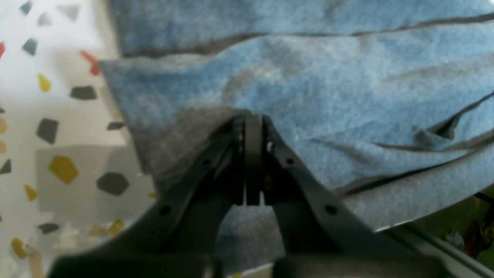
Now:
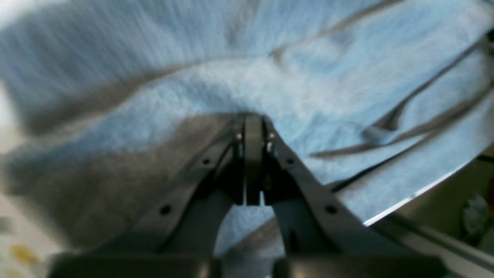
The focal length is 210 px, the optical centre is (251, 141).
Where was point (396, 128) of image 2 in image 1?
[450, 137]
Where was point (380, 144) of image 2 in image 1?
[433, 149]
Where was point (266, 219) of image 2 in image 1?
hidden
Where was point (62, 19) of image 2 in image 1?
out of view
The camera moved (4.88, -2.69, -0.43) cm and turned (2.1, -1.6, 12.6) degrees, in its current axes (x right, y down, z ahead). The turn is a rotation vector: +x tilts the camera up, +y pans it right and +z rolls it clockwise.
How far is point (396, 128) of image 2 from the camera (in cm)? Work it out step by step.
In image 1: (450, 137)
Lens distortion: small
With the camera's turn undone = (450, 137) rotated by (-2.1, 1.6, -12.6) degrees = (456, 100)
Shift in x = 456 - 396 = 60 px
Pixels from centre = 456 - 251 = 205 px
Depth = (focal length * move right - pixels from centre * move ahead) / shift = (210 * 4.88 - 205 * (-0.43)) / 60 = (1024.8 - (-88.15)) / 60 = 1112.95 / 60 = 18.5 cm
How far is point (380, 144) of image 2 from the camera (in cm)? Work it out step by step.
In image 1: (433, 149)
Lens distortion: small
With the camera's turn undone = (433, 149) rotated by (-2.1, 1.6, -12.6) degrees = (441, 115)
Shift in x = 441 - 380 = 61 px
Pixels from centre = 441 - 251 = 190 px
Depth = (focal length * move right - pixels from centre * move ahead) / shift = (210 * 4.88 - 190 * (-0.43)) / 61 = (1024.8 - (-81.7)) / 61 = 1106.5 / 61 = 18.1 cm
